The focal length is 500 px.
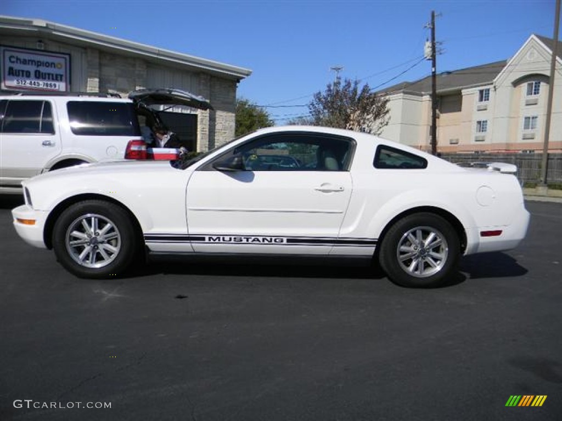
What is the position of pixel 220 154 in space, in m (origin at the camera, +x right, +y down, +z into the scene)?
(-0.59, -0.54, 4.81)

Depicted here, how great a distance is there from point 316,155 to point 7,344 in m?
3.06

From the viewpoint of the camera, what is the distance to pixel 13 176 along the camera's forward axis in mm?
8414

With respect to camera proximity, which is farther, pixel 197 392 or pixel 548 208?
pixel 548 208

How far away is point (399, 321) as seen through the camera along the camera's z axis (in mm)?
3973

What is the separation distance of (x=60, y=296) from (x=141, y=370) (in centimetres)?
170

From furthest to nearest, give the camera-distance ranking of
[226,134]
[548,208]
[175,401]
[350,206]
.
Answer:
[226,134], [548,208], [350,206], [175,401]

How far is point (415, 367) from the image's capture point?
316 cm

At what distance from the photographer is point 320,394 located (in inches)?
110

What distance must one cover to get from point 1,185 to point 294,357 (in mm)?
7279

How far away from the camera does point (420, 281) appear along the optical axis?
4816mm

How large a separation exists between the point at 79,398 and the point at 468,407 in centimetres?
211

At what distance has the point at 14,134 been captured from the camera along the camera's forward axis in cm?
837

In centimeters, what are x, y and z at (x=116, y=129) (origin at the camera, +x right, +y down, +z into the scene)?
(-272, -135, 826)

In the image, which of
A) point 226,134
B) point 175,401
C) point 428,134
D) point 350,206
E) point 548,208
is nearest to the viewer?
point 175,401

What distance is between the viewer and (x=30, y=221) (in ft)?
15.6

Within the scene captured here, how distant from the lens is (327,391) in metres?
2.83

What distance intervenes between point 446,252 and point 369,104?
25671 millimetres

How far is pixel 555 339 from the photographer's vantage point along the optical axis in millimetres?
3676

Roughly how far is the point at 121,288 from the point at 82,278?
19.4 inches

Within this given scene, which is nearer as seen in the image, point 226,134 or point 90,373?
point 90,373

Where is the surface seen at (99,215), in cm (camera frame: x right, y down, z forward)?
(-172, 4, 470)

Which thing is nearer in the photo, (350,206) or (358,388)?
(358,388)
